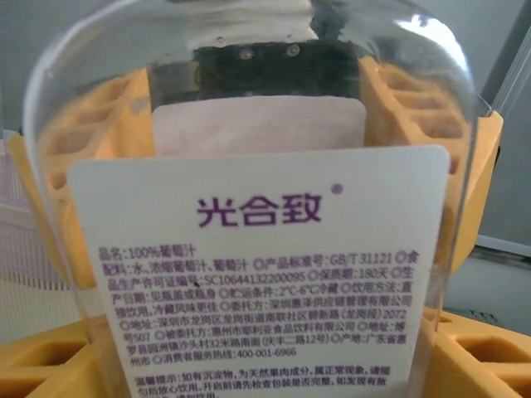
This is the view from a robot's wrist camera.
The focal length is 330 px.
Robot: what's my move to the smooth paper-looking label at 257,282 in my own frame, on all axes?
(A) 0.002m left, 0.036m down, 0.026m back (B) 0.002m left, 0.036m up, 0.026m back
(B) 0.002m left, 0.036m up, 0.026m back
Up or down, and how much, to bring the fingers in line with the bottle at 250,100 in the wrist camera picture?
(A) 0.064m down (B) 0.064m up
(B) 0.064m up
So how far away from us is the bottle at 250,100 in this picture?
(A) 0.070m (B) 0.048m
(B) 0.048m
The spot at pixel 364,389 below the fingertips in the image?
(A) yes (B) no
(A) yes
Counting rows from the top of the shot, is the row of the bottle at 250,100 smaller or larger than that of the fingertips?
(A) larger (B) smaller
(B) smaller
